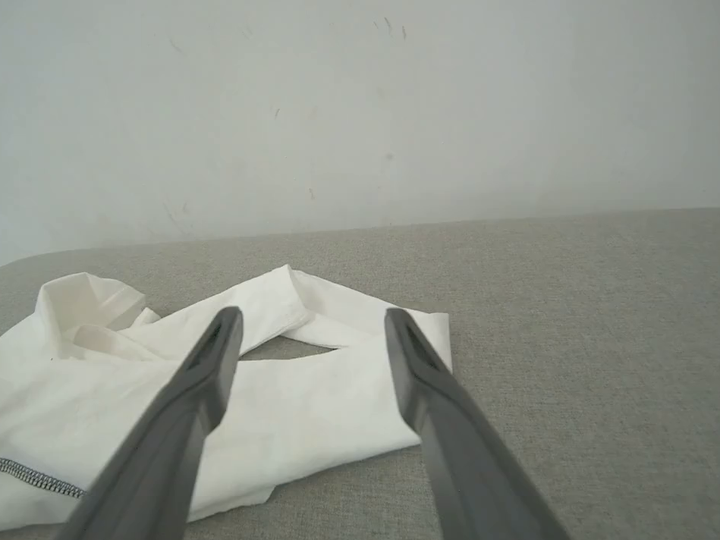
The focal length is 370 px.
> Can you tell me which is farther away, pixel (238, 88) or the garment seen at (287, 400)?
Pixel (238, 88)
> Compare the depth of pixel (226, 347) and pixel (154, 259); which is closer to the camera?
Pixel (226, 347)
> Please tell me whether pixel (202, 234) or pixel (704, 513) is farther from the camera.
Pixel (202, 234)
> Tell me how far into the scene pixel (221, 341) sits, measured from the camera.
9.0 cm
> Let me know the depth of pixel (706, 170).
54.8 cm
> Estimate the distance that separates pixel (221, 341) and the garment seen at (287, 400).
16.8 cm
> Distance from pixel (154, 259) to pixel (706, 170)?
75.2 cm
